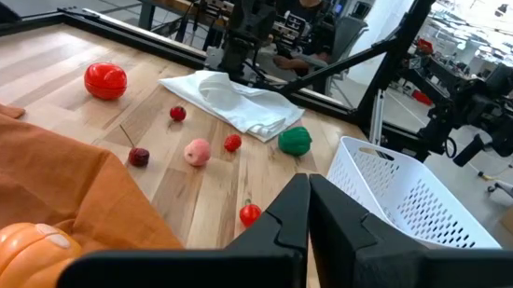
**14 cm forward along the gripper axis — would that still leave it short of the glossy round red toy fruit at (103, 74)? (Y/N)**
Y.

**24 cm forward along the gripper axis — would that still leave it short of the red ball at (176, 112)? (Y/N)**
Y.

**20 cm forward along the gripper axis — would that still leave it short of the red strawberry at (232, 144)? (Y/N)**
Y.

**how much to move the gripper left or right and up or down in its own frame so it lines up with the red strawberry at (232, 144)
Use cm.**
left 8.9, down 10.4

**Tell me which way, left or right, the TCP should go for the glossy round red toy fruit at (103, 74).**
left

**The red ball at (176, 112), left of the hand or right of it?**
left

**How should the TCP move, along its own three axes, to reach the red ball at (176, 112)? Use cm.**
left 17.3, down 6.3, forward 33.6

